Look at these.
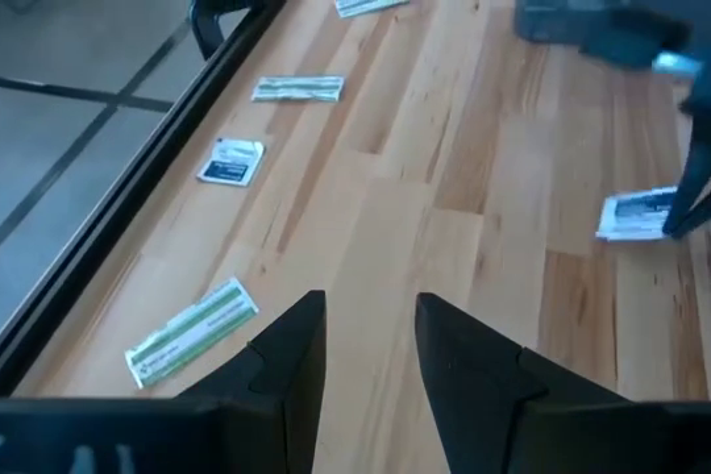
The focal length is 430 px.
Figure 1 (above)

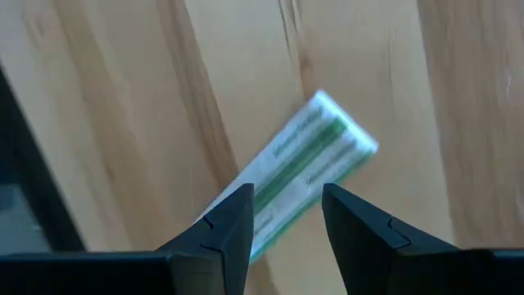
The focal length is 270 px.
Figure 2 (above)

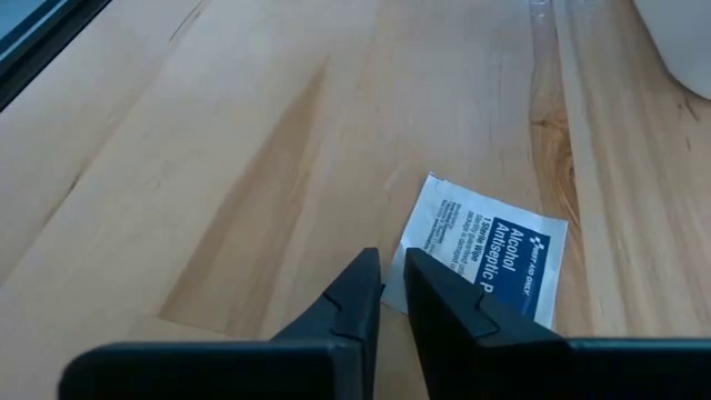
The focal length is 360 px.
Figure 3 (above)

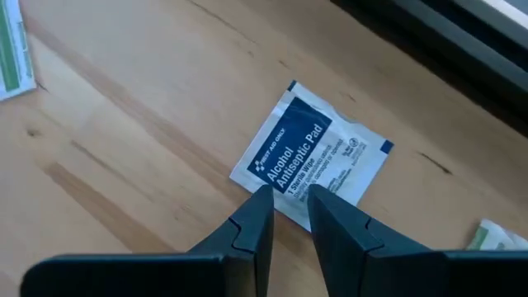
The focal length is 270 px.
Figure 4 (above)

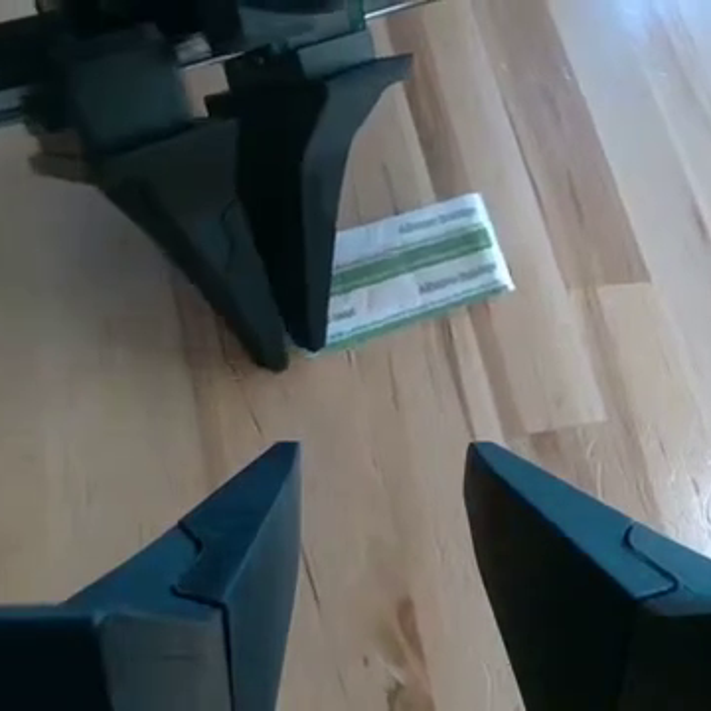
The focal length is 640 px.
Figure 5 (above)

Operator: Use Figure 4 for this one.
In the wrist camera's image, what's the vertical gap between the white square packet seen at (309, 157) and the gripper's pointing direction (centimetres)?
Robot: up: 1.5 cm
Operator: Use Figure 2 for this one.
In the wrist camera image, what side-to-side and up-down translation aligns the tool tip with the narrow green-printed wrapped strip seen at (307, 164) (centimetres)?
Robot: right: 0.8 cm; up: 0.6 cm
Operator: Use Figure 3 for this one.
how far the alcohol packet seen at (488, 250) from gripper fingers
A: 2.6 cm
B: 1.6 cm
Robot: A: 2.6 cm
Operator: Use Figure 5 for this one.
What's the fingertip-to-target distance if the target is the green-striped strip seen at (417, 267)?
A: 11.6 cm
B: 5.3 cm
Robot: A: 11.6 cm
